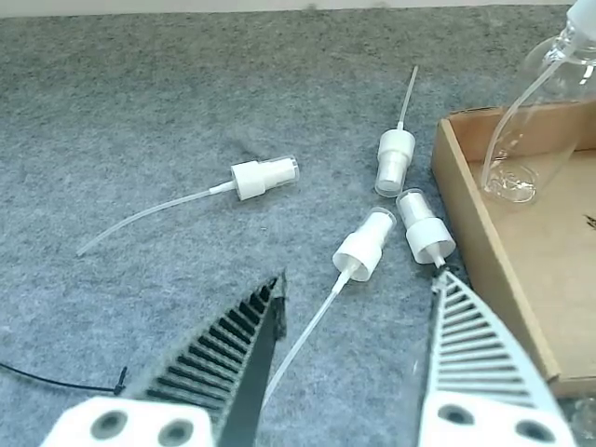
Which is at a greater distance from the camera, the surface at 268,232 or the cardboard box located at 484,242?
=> The surface at 268,232.
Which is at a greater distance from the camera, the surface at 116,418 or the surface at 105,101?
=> The surface at 105,101.
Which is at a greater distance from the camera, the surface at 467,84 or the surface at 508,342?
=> The surface at 467,84.
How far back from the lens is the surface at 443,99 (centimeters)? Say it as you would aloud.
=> Thirty-two centimetres.
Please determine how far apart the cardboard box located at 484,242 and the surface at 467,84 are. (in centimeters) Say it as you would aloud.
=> Seventeen centimetres.
